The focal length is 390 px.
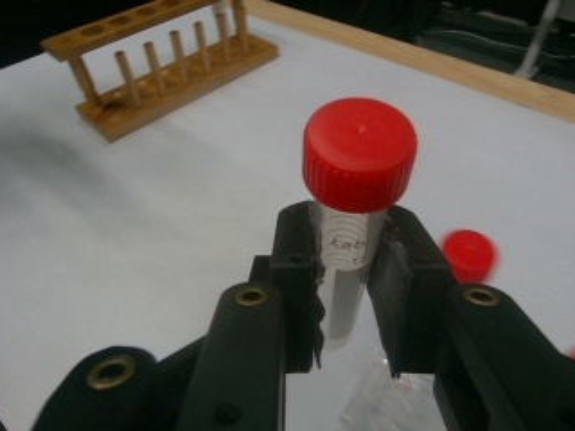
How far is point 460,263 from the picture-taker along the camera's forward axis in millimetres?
137

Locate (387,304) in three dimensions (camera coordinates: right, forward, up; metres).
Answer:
(0.022, 0.084, -0.019)

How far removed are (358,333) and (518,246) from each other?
0.146m

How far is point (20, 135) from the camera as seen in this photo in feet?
1.368

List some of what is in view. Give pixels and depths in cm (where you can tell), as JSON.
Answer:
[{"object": "red cap", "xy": [360, 153], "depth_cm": 6.2}, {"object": "wooden rack", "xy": [168, 72]}]

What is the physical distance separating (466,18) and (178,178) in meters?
2.115

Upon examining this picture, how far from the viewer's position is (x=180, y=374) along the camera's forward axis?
0.065 metres

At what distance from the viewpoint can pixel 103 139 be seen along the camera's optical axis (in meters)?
0.407

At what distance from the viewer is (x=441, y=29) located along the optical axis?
73.87 inches

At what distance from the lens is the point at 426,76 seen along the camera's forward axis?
458 millimetres

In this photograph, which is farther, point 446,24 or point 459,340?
point 446,24

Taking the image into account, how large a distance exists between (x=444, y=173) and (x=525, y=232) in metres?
0.085

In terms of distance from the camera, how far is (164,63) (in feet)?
1.645

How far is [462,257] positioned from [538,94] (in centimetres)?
43.2

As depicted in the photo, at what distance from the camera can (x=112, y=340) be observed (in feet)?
0.851

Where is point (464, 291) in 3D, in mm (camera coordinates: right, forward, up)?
(33, 71, -14)

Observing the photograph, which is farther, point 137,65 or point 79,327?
point 137,65

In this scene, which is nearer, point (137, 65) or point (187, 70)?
point (187, 70)
